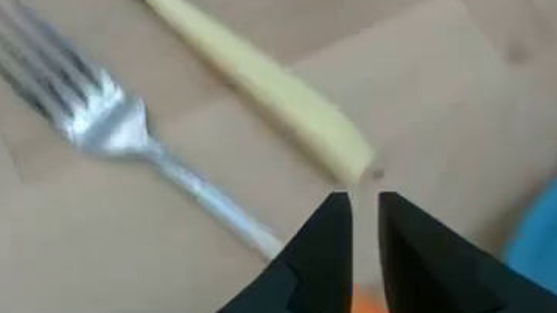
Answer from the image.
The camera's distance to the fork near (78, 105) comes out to 0.180 m.
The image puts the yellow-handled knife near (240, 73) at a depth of 0.193 m.
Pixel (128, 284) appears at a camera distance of 0.168 m.
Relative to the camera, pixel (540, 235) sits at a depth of 0.188 m.
